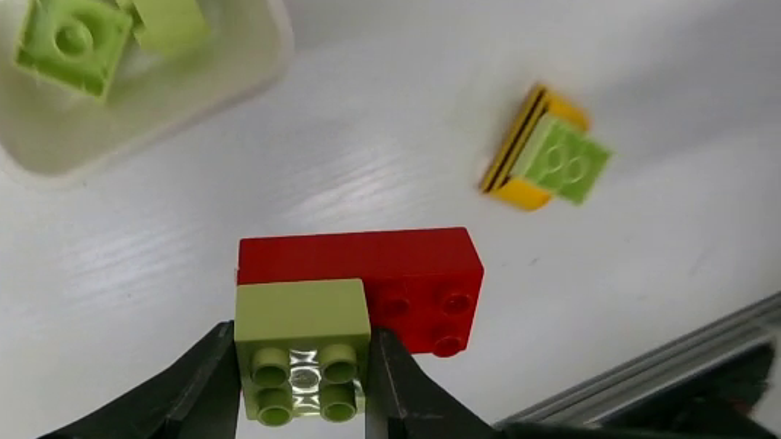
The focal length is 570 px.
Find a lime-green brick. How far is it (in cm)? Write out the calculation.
Pixel: (563, 162)
Opposite edges: (546, 190), (578, 130)
Apparent span = √((578 − 546)² + (190 − 130)²) = 68 px
Physical span ≈ 3.1 cm
Depth = focal length × physical span ÷ apparent span = 570 × 3.1 ÷ 68 = 26.0 cm
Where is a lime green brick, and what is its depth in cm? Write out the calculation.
Pixel: (301, 332)
Opposite edges: (299, 283), (307, 415)
Apparent span = √((307 − 299)² + (415 − 283)²) = 132 px
Physical span ≈ 3.3 cm
Depth = focal length × physical span ÷ apparent span = 570 × 3.3 ÷ 132 = 14.2 cm
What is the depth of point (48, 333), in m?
0.26
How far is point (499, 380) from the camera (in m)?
0.40
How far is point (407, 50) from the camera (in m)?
0.26
